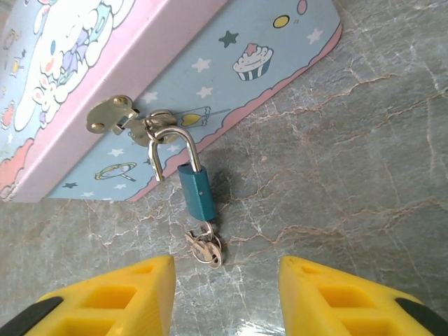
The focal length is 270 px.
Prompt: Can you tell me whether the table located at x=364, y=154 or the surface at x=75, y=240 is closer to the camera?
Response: Between the table located at x=364, y=154 and the surface at x=75, y=240, the lens is nearest to the table located at x=364, y=154.

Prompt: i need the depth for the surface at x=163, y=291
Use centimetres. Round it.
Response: The z-distance from the camera to the surface at x=163, y=291 is 8 cm.

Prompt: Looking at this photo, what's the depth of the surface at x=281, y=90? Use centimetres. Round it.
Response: From the lens, the surface at x=281, y=90 is about 13 cm away.

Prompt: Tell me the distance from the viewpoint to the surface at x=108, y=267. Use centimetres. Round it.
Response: The surface at x=108, y=267 lies at roughly 20 cm from the camera.

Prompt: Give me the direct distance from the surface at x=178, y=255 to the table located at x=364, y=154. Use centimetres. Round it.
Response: The 3D distance between the surface at x=178, y=255 and the table located at x=364, y=154 comes to 11 cm.

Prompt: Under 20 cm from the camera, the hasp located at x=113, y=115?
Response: yes

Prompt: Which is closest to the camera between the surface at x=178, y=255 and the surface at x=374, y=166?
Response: Weighing the surface at x=178, y=255 against the surface at x=374, y=166 for camera distance, the nearer is the surface at x=374, y=166.

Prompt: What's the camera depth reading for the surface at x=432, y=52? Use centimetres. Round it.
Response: In camera coordinates, the surface at x=432, y=52 has a depth of 10 cm.

